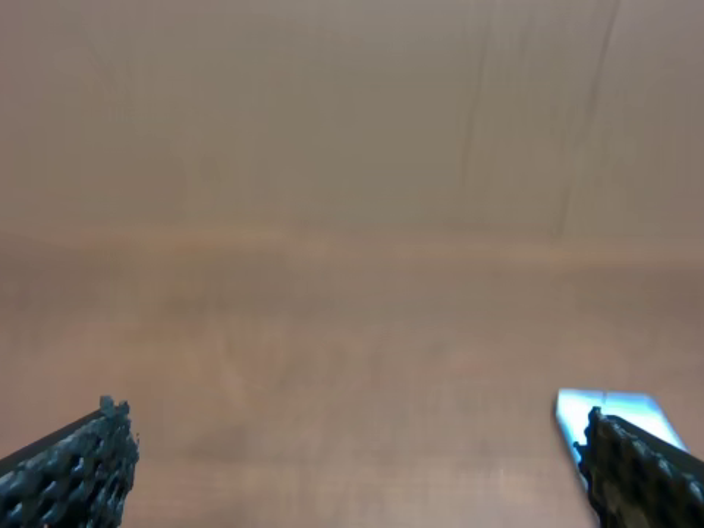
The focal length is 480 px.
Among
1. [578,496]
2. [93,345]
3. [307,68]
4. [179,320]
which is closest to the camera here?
[578,496]

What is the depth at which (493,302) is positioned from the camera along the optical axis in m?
0.484

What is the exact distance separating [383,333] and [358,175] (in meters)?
0.246

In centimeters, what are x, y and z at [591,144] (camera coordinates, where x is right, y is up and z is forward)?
(30.2, 15.1, 59.0)

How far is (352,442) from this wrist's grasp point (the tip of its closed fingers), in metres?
0.238

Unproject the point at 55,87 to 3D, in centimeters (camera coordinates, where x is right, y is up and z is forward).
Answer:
(-33.9, 20.2, 54.8)

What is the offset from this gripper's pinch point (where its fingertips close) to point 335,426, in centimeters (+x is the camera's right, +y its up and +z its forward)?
(-1.3, -7.8, 23.5)

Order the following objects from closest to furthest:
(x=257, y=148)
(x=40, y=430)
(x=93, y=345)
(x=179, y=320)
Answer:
(x=40, y=430) < (x=93, y=345) < (x=179, y=320) < (x=257, y=148)

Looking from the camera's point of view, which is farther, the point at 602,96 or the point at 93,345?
the point at 602,96

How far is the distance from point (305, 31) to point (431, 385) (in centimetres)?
40.1

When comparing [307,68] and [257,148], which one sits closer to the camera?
[307,68]

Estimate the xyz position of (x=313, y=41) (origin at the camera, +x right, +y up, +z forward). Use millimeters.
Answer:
(-43, 248, 532)

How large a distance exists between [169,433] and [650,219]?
2.108 feet

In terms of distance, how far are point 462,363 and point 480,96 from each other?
0.333m

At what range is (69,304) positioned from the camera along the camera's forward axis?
17.54 inches

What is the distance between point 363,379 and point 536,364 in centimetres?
15.0

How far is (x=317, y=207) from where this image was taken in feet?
2.027

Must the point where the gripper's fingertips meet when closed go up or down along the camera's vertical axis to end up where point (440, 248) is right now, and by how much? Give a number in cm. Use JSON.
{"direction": "up", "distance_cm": 5.3}

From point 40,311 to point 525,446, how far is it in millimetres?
423

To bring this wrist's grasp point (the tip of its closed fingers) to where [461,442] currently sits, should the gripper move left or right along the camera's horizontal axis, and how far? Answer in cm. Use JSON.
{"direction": "right", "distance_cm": 7.3}

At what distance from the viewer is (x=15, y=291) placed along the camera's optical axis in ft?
1.515

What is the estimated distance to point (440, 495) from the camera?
284 mm

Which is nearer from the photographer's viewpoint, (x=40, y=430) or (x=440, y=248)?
(x=40, y=430)

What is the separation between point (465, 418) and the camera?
0.341 m

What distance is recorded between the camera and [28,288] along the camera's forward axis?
18.43 inches

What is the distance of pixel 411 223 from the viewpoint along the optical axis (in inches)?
24.83

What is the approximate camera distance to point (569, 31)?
1.747 ft
